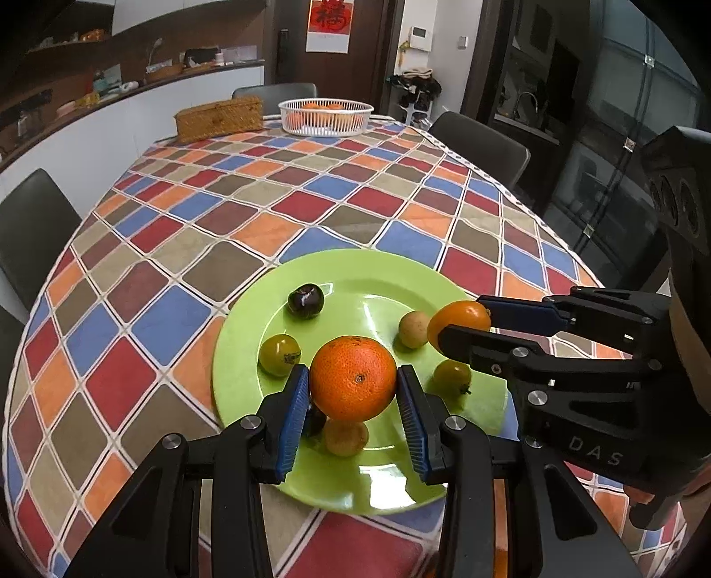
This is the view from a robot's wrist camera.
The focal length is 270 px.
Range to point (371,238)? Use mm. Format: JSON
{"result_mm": 309}
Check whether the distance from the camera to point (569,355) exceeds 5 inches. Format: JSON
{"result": true}
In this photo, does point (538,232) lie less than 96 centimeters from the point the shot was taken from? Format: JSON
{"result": true}
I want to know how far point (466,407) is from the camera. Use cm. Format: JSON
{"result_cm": 17.3}
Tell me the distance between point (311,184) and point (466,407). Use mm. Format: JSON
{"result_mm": 369}
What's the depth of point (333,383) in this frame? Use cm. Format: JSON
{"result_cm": 10.9}
